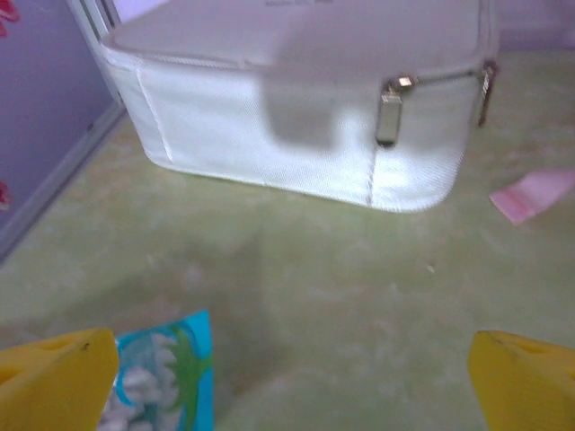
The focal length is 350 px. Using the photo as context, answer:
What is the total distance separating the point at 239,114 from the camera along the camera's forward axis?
8.48 inches

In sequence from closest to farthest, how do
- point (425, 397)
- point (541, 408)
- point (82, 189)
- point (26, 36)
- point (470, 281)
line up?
point (541, 408)
point (425, 397)
point (470, 281)
point (82, 189)
point (26, 36)

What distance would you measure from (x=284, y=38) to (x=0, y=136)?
27.5 cm

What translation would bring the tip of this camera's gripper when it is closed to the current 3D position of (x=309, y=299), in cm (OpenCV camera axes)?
(1.1, 1.6, 9.8)

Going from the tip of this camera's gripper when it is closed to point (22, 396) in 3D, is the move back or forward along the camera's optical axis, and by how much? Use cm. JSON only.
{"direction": "back", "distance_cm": 3.2}

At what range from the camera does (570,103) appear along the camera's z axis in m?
0.299

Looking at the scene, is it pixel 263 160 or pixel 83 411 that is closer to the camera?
pixel 83 411

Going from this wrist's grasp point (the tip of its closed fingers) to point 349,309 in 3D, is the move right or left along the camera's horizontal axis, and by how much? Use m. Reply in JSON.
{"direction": "right", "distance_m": 0.032}

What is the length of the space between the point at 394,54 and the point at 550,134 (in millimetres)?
178

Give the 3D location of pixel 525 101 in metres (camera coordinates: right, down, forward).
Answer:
(0.210, -0.101, 0.309)

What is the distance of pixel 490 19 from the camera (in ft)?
0.698

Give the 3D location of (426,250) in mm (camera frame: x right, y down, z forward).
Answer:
(82, 21, 208)

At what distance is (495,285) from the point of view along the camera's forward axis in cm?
18.8

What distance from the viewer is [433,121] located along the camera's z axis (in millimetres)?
181

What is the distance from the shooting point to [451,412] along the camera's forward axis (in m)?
0.149

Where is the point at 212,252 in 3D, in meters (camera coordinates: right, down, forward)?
(-0.047, 0.024, 0.222)

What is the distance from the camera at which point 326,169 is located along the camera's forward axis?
0.728ft

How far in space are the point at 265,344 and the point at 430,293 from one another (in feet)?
0.301

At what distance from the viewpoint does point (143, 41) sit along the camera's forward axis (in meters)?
0.232

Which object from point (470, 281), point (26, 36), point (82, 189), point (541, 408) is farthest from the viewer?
point (26, 36)

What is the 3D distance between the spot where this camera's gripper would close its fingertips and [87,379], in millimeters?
51

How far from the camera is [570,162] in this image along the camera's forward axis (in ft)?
0.819

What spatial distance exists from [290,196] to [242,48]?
100mm

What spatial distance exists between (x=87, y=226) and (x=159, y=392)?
14.7 cm

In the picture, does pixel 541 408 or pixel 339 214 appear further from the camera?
pixel 339 214

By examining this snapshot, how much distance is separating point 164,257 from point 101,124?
25.6 centimetres

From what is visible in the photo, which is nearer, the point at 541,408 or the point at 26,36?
the point at 541,408
